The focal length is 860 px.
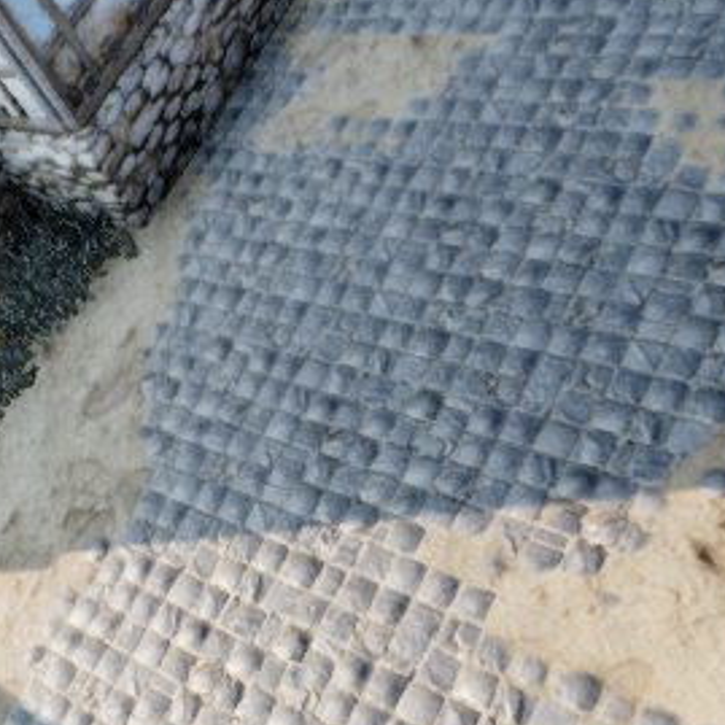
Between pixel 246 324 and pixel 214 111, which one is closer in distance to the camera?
pixel 246 324

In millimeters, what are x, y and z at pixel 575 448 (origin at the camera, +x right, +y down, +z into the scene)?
(1364, 614, 5924)

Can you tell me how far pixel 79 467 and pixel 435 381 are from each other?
312cm

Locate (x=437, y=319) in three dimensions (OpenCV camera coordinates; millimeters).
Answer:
(528, -268, 6921)

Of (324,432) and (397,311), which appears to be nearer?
(324,432)

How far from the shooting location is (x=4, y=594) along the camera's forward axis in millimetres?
6663

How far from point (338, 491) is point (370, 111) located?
12.8 feet

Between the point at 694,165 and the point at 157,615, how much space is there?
5079mm

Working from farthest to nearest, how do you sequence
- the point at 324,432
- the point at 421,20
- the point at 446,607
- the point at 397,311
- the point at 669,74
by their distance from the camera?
the point at 421,20 → the point at 669,74 → the point at 397,311 → the point at 324,432 → the point at 446,607

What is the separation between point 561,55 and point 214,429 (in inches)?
168

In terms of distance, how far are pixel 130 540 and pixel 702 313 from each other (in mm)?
4385

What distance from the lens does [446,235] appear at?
7394 mm

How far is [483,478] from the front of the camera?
599cm

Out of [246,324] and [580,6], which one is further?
[580,6]

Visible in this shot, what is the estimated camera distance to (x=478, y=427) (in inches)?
246

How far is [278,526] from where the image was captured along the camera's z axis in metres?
6.25

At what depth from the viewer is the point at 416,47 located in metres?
8.88

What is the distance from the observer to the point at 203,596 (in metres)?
6.08

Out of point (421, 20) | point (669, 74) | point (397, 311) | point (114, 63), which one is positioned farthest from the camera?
point (421, 20)

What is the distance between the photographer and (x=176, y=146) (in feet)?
29.2

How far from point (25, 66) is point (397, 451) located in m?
4.66

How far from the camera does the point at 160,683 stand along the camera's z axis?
576 centimetres

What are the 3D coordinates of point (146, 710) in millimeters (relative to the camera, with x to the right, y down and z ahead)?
(-1534, 2468, 5664)
